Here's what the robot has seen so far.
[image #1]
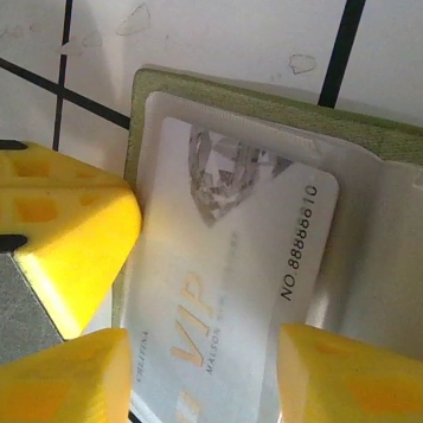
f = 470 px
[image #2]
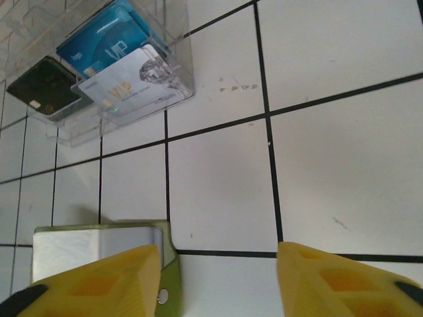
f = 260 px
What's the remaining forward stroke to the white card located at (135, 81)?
6.4 inches
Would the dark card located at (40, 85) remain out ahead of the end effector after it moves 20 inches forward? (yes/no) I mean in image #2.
No
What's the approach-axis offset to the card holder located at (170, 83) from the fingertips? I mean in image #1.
2.2 inches
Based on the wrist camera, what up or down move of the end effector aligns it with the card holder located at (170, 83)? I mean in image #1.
1.5 inches up
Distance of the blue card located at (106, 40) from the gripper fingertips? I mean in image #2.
7.5 inches
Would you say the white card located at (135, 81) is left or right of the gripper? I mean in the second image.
Left
